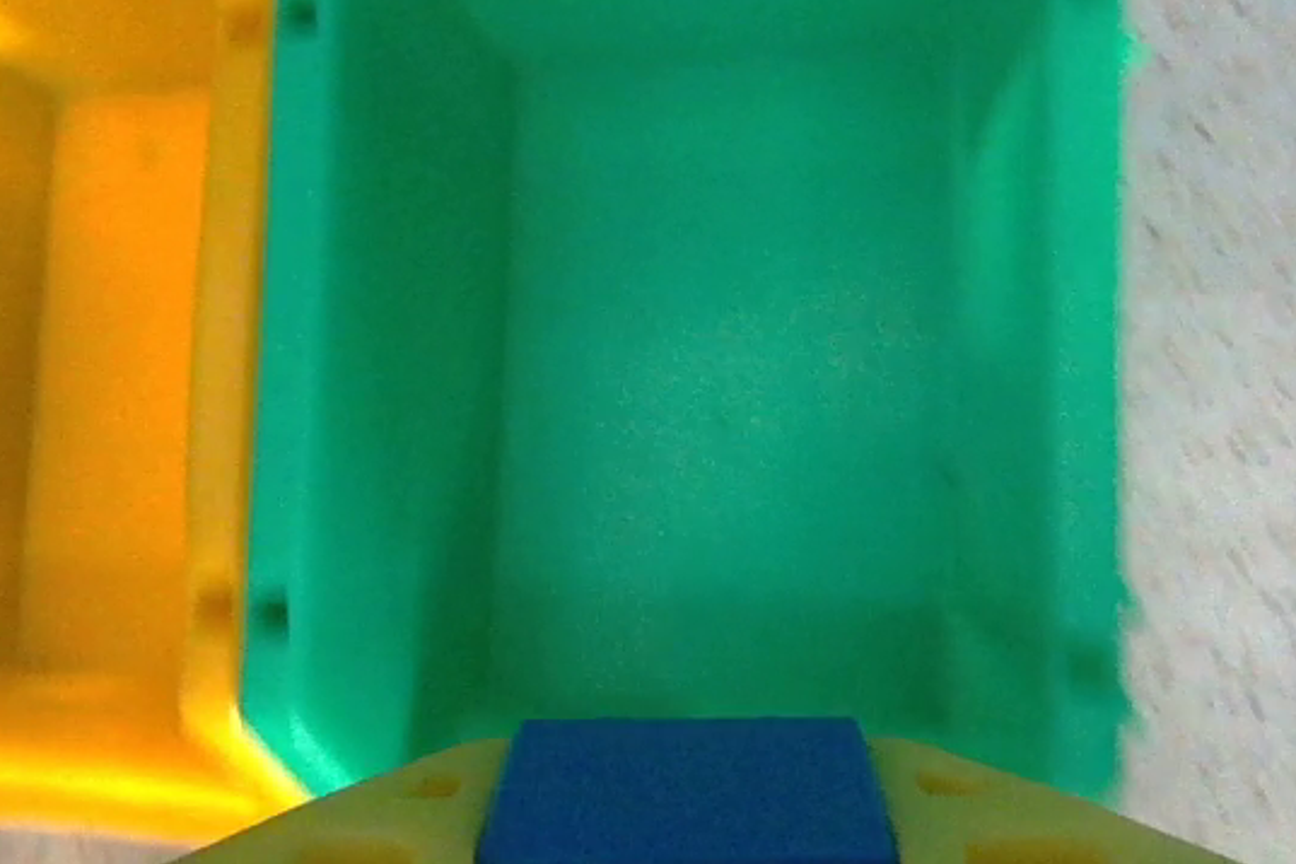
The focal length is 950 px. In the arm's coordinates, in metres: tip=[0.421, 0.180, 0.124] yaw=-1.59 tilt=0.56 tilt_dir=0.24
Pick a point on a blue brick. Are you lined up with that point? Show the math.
Blue brick: at (691, 845)
Going straight down, the gripper lands at: (691, 790)
Gap right in the image ≈ 0.004 m
Gap up in the image ≈ 0.003 m
Image right, in the arm's axes = (cos(yaw), sin(yaw)) = (cos(-1.59), sin(-1.59)) = (-0.019, -1.000)
Image up, in the arm's axes = (-sin(yaw), cos(yaw)) = (1.000, -0.019)
Move = gap right · image right + gap up · image up = 0.004 · (-0.019, -1.000) + 0.003 · (1.000, -0.019) = (0.003, -0.004) m
Target = tip + move = (0.421, 0.180) + (0.003, -0.004) = (0.424, 0.176) m
Length of the move = √(0.003² + (-0.004)²) = 0.005 m
Lined up (within 0.02 m)? 0.005 < 0.02, so yes
